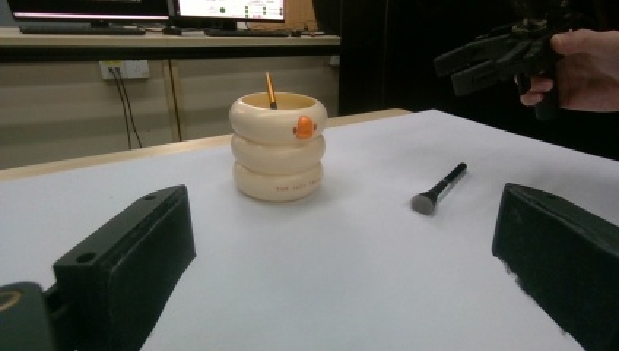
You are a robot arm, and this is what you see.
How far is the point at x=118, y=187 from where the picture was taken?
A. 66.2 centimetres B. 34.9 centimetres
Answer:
B
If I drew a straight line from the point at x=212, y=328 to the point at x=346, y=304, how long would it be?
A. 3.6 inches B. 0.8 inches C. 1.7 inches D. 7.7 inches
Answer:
A
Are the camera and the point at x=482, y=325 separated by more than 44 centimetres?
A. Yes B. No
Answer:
B
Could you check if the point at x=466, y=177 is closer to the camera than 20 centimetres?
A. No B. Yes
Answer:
A
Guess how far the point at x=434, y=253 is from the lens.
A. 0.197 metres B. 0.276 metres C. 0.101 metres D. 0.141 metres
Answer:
B
